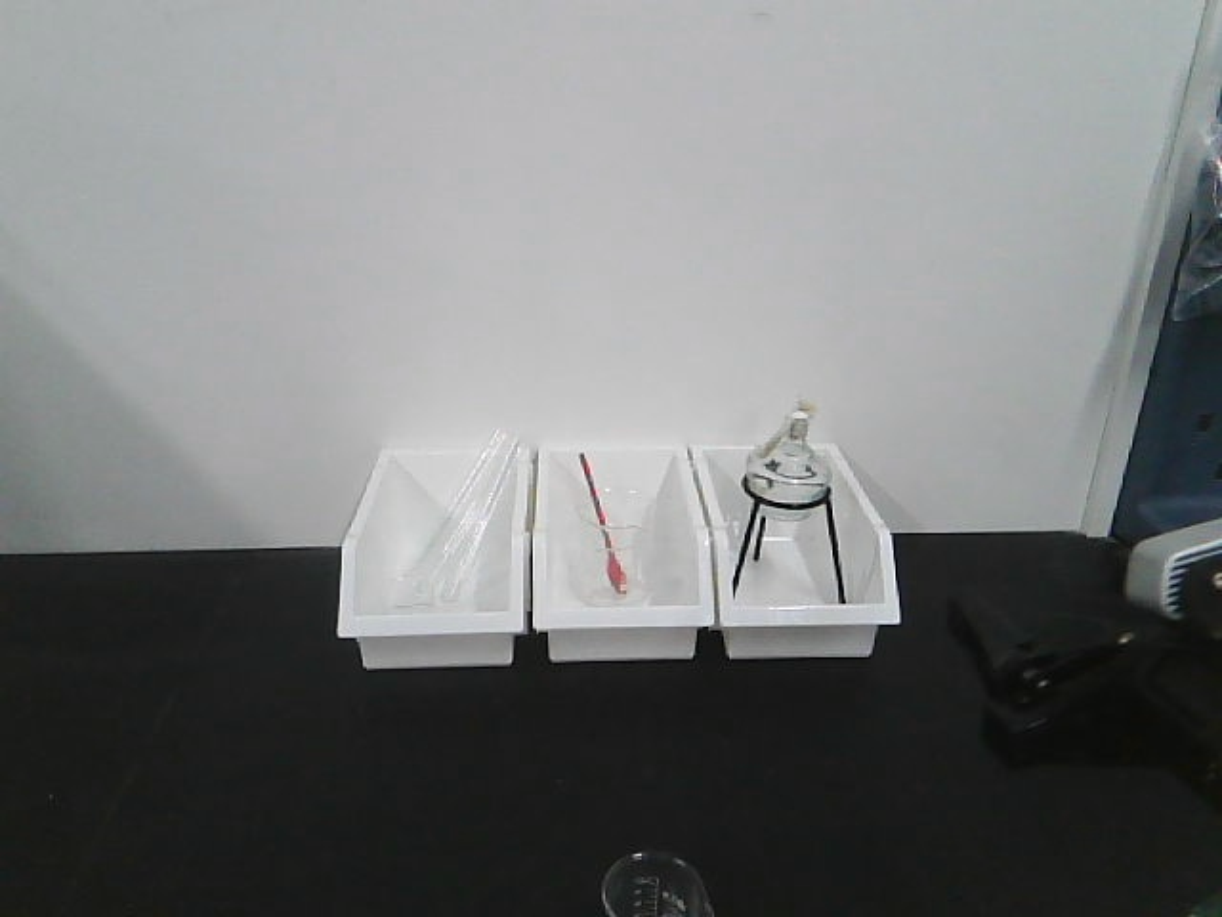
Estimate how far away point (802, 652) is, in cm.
83.4
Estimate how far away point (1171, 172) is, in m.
0.88
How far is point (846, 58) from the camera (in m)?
0.84
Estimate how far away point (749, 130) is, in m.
0.86
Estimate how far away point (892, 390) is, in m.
0.97
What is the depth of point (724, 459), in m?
0.98
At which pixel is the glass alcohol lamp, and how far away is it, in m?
(781, 490), 0.861 m
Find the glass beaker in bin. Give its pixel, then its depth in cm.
(611, 554), 92.3 cm
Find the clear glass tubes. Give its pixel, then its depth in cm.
(472, 518), 96.6 cm
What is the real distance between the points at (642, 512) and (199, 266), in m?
0.49
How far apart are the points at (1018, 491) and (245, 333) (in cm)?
83.1
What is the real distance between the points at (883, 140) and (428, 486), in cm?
55.8
